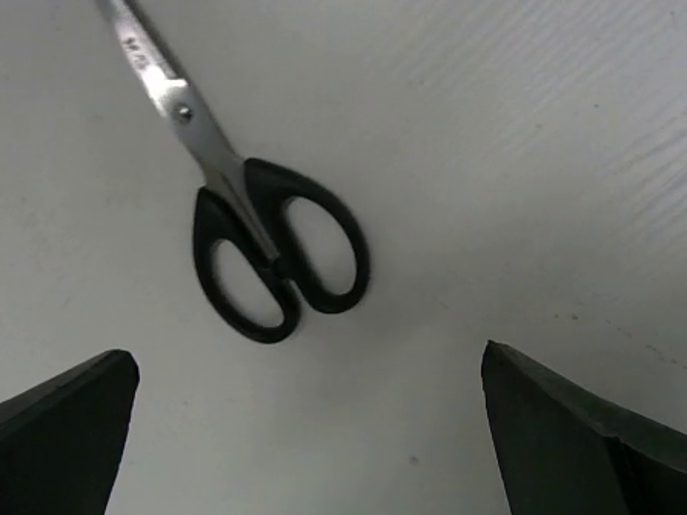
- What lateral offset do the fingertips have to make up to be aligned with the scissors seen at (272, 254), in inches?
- Left: 0.6 inches.
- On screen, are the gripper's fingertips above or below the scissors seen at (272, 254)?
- Below.
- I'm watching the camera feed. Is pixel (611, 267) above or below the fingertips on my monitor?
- Above.
